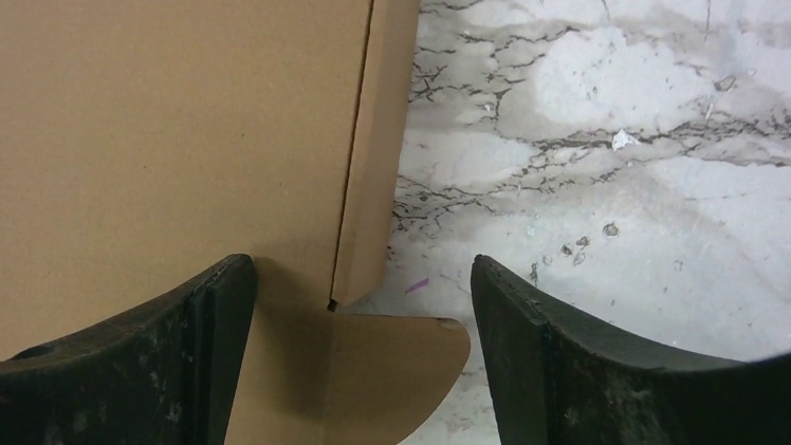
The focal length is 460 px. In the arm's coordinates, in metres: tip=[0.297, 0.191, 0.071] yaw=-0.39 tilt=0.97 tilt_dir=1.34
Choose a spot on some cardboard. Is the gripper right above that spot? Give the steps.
Cardboard: at (168, 88)
Spot straight below the gripper: (369, 264)
Error right in the picture ≈ -0.067 m
Error up in the picture ≈ 0.062 m
Picture right, in the arm's axes = (cos(yaw), sin(yaw)) = (cos(-0.39), sin(-0.39)) = (0.925, -0.380)
Picture up, in the arm's axes = (-sin(yaw), cos(yaw)) = (0.380, 0.925)
Move = error right · picture right + error up · picture up = -0.067 · (0.925, -0.380) + 0.062 · (0.380, 0.925) = (-0.038, 0.083) m
Goal = tip + move = (0.297, 0.191) + (-0.038, 0.083) = (0.259, 0.274) m
Distance to move = √((-0.038)² + 0.083²) = 0.091 m
Lined up (within 0.02 m)? 0.091 ≥ 0.02, so no
